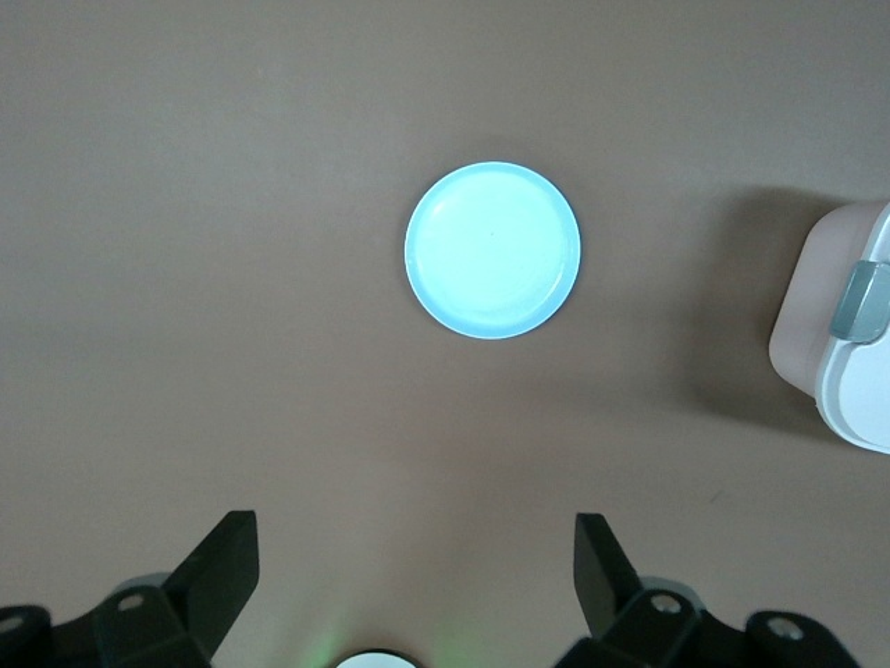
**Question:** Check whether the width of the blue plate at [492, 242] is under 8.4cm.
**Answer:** No.

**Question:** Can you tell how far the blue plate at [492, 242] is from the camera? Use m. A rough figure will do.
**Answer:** 0.58

